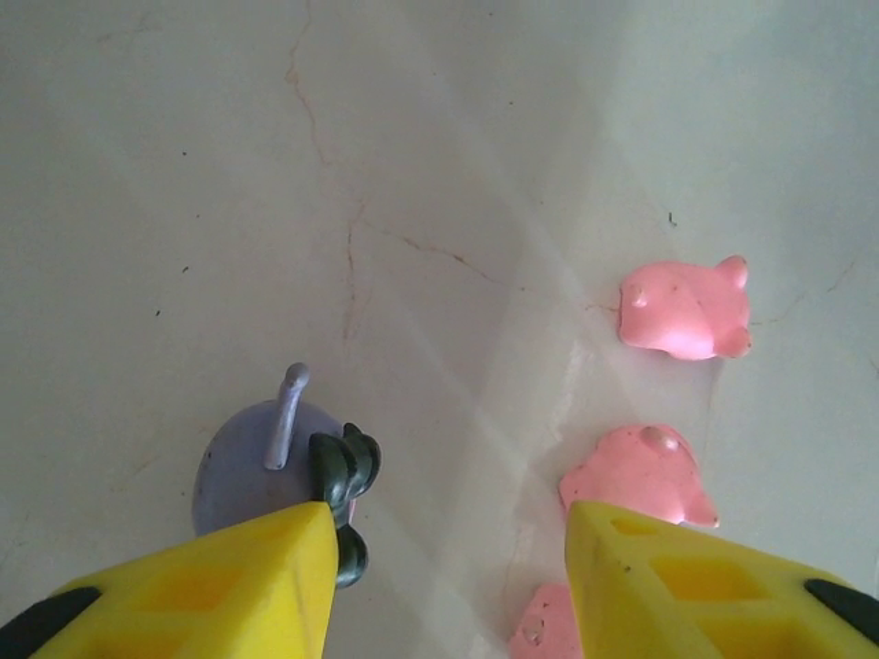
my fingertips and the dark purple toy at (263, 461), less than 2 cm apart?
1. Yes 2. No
2. No

